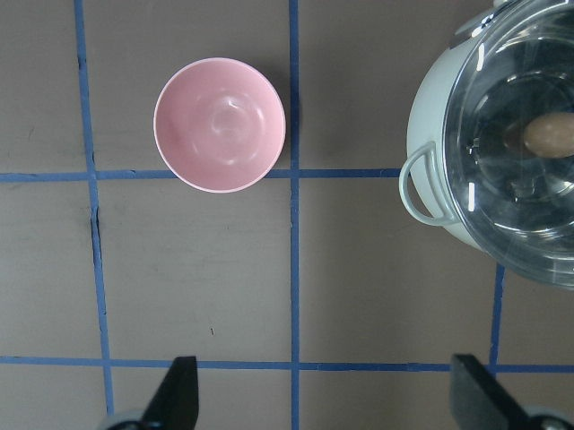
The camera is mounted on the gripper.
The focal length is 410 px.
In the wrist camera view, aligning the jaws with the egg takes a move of 23.0 centimeters right and 10.8 centimeters up.
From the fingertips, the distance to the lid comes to 34.9 centimeters.
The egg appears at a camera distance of 38.6 centimeters.
